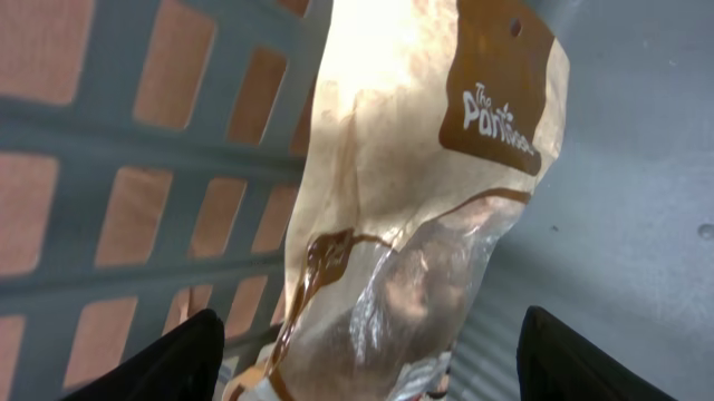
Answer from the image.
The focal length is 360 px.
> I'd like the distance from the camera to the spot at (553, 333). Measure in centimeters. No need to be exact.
8 cm
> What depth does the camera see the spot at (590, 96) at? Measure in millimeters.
194 mm
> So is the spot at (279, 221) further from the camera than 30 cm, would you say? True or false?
False
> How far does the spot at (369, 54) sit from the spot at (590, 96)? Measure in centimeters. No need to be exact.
15 cm
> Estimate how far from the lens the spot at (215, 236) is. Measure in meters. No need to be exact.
0.11 m
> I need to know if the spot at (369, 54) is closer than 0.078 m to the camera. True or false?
False
